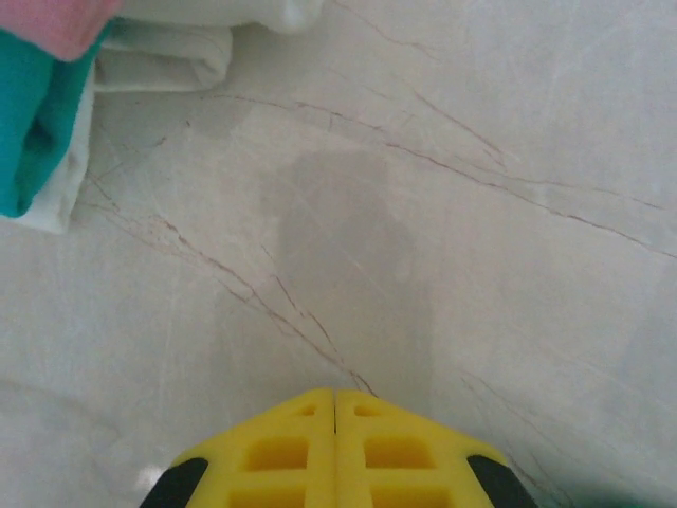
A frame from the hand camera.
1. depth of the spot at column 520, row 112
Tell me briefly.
9.1 cm.
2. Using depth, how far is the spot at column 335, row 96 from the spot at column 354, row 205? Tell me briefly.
They're about 2.4 cm apart.
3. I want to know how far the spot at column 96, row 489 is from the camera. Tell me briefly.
Roughly 10.2 cm from the viewpoint.
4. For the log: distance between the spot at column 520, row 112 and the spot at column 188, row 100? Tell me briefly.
Straight line: 7.3 cm.
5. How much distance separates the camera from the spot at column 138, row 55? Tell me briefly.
About 8.1 cm from the camera.
